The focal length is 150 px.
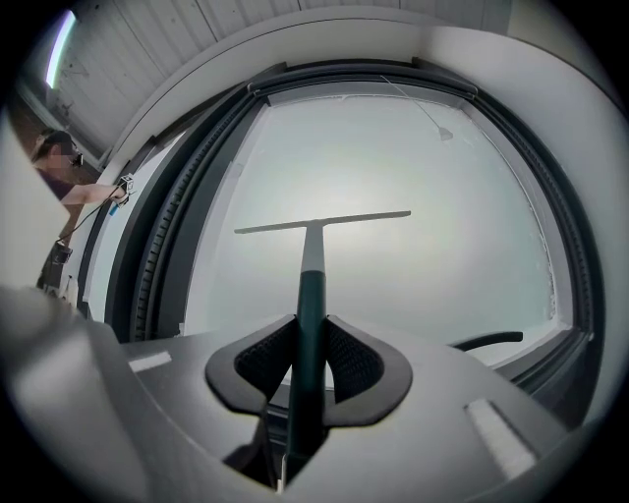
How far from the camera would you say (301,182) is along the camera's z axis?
246 mm

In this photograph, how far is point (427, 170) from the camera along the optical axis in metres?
0.215

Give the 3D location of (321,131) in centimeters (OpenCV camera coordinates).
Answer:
(1.4, -27.9, 29.9)

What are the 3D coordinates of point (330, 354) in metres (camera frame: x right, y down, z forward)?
(0.010, 0.075, 0.092)

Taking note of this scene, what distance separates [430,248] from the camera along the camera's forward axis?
6.75 inches

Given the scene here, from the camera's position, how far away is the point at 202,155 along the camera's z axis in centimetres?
22.8

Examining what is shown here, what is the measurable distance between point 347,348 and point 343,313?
3.63 inches

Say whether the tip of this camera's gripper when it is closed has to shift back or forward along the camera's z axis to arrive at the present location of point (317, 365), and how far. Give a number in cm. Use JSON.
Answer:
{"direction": "back", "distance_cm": 2.3}

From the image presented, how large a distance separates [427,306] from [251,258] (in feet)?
0.805

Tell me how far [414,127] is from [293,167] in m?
0.321

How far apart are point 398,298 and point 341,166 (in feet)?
0.755

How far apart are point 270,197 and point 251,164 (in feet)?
0.427

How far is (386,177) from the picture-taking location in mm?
222

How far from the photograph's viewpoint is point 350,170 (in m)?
0.238

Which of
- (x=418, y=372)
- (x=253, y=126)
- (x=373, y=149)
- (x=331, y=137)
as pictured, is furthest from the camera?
(x=253, y=126)

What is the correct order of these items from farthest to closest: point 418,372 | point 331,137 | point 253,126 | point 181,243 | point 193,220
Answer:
point 253,126, point 331,137, point 193,220, point 181,243, point 418,372

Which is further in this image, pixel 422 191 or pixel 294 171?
pixel 294 171

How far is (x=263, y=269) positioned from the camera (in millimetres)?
201

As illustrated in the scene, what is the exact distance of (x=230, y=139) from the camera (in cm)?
28.4

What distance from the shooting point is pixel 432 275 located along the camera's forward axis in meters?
0.160

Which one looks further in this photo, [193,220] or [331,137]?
[331,137]

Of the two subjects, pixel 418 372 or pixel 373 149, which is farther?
pixel 373 149

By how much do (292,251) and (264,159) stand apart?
0.763ft

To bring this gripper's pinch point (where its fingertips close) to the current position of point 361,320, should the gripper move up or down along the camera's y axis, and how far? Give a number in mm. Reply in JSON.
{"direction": "down", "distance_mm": 31}

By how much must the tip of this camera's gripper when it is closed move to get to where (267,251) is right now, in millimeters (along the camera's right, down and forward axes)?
(-63, -48, 103)

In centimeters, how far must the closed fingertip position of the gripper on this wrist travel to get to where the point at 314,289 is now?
2.3

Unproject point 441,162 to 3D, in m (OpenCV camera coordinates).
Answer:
(0.249, -0.171, 0.217)
